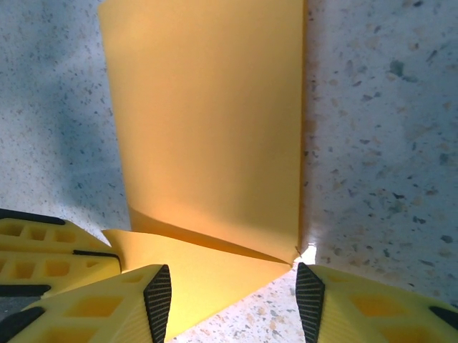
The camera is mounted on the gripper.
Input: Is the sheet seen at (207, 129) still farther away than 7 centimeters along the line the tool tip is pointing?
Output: Nope.
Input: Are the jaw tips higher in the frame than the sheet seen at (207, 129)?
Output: Nope.
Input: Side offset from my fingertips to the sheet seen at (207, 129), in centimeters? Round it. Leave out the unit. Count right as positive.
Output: -1
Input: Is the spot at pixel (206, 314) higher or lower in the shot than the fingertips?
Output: Lower.
